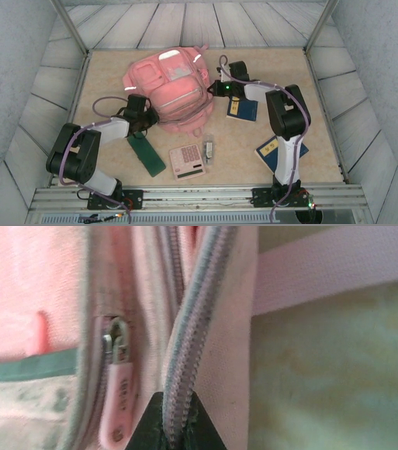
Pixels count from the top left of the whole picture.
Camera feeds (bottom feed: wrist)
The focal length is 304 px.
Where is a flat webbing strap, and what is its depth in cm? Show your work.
Location: (331, 263)
Edges: (331, 229), (346, 290)
Span in the image = sqrt((346 - 331)**2 + (290 - 229)**2) = 63 px
Real span ~ 2.4 cm
Depth = focal length * real span / span in the image = 304 * 2.4 / 63 = 11.6 cm
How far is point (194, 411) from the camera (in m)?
0.075
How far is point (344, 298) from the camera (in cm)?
10.9
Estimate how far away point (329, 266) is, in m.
0.114
